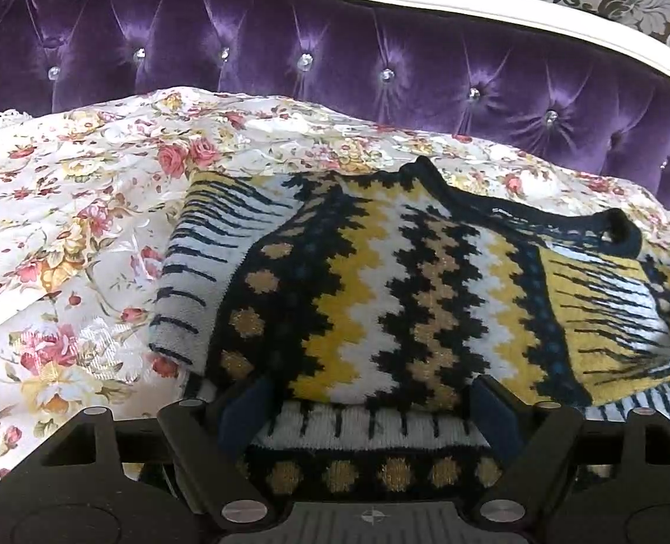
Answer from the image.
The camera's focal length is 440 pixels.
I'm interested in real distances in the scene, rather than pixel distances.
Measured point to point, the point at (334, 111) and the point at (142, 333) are 32.6 centimeters apart.
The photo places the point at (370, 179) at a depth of 28.3 centimeters.
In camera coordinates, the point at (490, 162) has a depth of 38.1 centimeters.
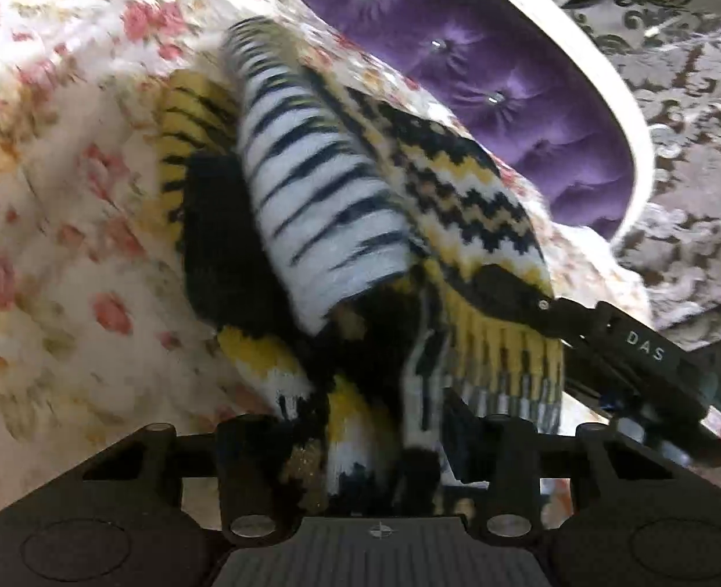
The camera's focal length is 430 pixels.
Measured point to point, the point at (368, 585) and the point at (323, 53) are 32.8 centimeters apart.
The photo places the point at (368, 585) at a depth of 4.9 centimeters.
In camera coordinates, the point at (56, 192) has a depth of 11.9 centimeters.
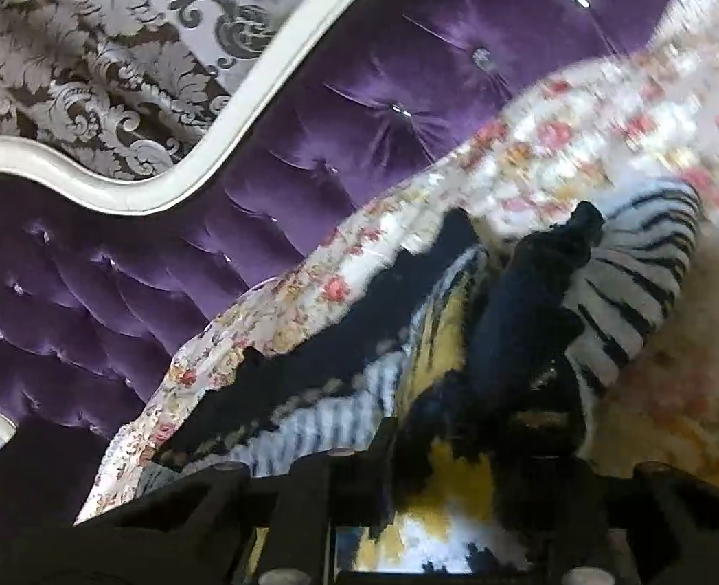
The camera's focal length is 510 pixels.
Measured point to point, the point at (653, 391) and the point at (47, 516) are 79.8 centimeters apart.
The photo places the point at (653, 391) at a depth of 14.5 centimeters.
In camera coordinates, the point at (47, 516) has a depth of 61.2 centimeters.
